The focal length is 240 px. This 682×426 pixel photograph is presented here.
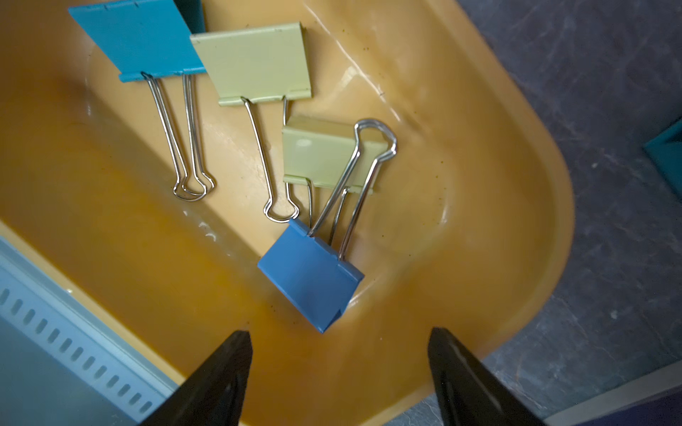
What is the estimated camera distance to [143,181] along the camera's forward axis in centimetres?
14.6

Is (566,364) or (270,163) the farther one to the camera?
(566,364)

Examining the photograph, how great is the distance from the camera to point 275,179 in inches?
5.76

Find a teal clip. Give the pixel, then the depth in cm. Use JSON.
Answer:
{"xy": [139, 37], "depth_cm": 11.6}

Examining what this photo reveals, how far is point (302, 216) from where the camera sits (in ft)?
0.493

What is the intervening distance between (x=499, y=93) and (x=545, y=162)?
2.5cm

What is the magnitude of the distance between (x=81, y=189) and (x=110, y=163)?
0.080 feet

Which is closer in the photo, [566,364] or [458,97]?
[458,97]

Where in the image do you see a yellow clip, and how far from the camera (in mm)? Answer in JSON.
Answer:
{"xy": [321, 151], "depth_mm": 119}

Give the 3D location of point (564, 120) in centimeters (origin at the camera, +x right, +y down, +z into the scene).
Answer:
(12.6, -4.6, 13.1)

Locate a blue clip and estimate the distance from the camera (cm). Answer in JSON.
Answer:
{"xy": [309, 273], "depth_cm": 12.8}

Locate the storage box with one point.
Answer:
[516,184]

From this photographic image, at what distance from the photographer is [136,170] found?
14.7 cm

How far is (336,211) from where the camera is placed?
14.5 centimetres

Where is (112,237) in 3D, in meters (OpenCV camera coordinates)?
(-0.111, 0.013, 0.119)

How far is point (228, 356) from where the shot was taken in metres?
0.080

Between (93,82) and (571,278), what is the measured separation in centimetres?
31.3

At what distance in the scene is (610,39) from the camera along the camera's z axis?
0.121m

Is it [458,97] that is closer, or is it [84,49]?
[458,97]

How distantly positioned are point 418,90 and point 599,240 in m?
0.144

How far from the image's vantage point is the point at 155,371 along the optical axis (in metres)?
0.187
